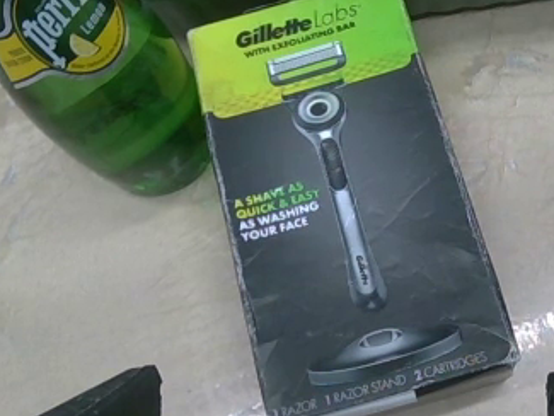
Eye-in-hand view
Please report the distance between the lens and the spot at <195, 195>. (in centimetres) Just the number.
34.7
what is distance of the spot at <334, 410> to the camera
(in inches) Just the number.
9.4
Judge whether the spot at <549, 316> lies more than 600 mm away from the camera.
No
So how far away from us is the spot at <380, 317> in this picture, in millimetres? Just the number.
250
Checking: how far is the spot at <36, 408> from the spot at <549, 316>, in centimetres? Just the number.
24.3
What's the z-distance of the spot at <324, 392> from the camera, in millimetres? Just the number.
243
